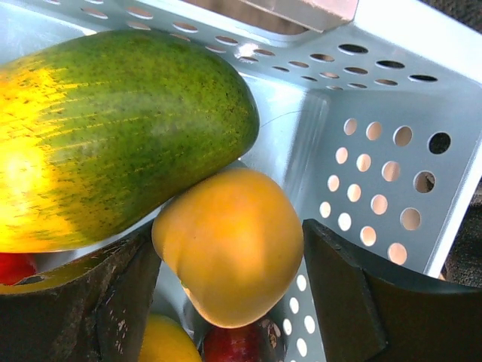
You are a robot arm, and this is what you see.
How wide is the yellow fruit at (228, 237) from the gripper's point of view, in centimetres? Maybe 4.9 cm.
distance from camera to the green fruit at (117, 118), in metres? 0.084 m or so.
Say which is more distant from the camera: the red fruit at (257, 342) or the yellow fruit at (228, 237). The red fruit is the more distant one.
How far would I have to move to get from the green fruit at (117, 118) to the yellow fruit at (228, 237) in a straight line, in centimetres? roughly 4.9 cm
